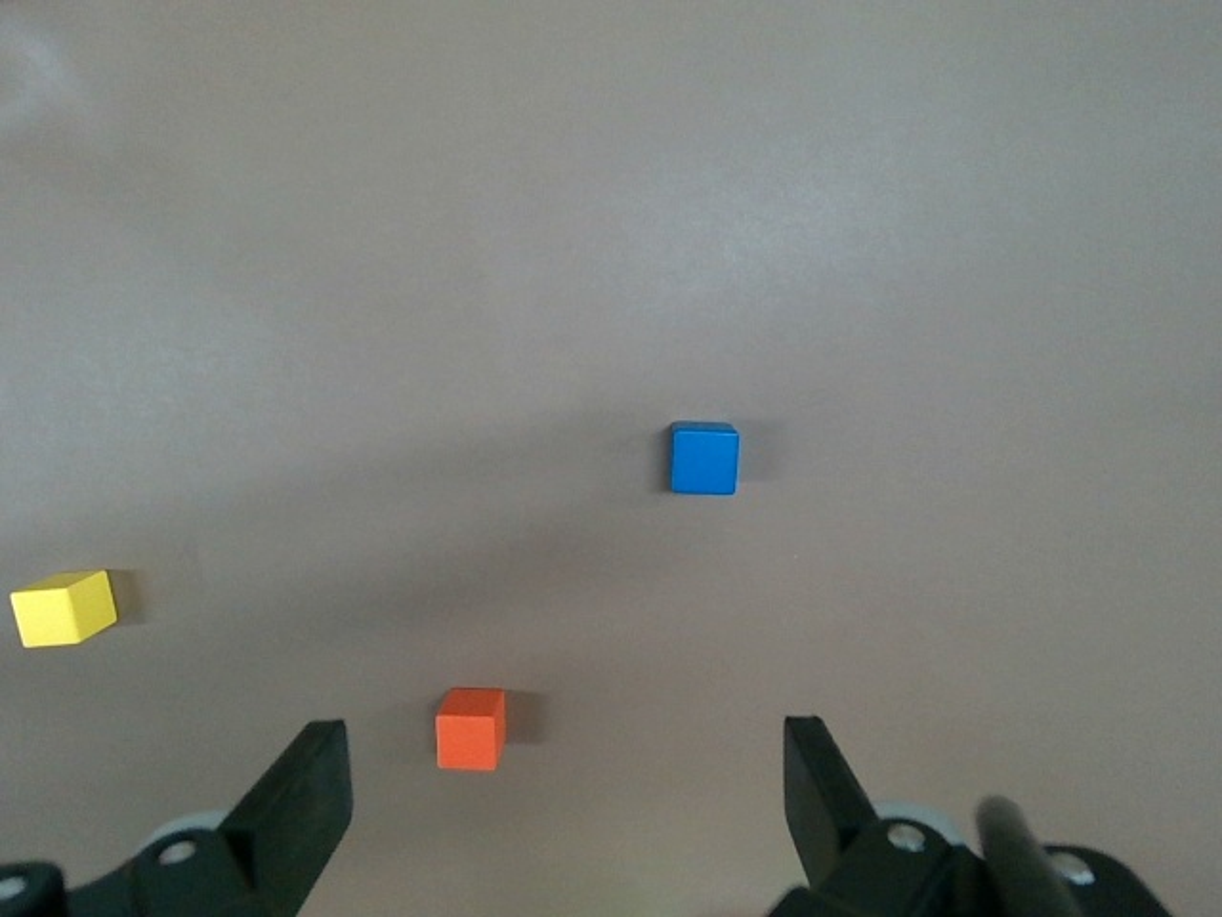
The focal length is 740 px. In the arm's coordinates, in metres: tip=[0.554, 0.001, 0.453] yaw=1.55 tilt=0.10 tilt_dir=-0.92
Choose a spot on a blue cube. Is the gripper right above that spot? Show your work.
Blue cube: pixel (701, 459)
Going straight down, the gripper lands at: (639, 437)
Error right in the picture ≈ 0.048 m
Error up in the picture ≈ -0.011 m
Picture right, in the arm's axes = (cos(yaw), sin(yaw)) = (cos(1.55), sin(1.55)) = (0.021, 1.000)
Picture up, in the arm's axes = (-sin(yaw), cos(yaw)) = (-1.000, 0.021)
Move = error right × picture right + error up × picture up = 0.048 × (0.021, 1.000) + (-0.011) × (-1.000, 0.021) = (0.012, 0.048) m
Target = tip + move = (0.554, 0.001) + (0.012, 0.048) = (0.566, 0.049) m
Distance to move = √(0.012² + 0.048²) = 0.049 m
Lined up (within 0.02 m)? 0.049 ≥ 0.02, so no
